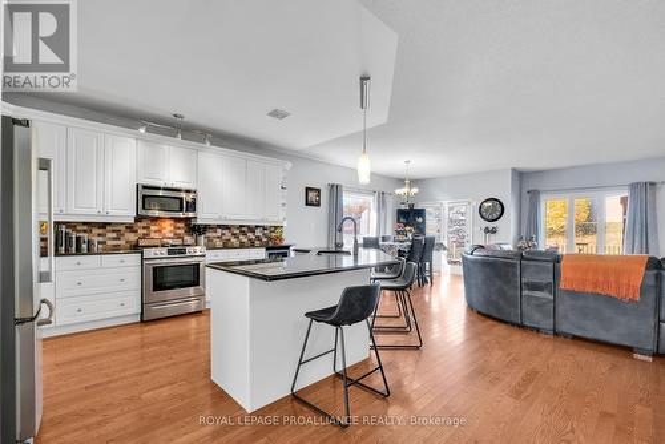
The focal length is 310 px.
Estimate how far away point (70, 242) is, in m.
3.611
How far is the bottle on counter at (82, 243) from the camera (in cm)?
369.3
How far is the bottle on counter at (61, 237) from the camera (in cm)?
355.5
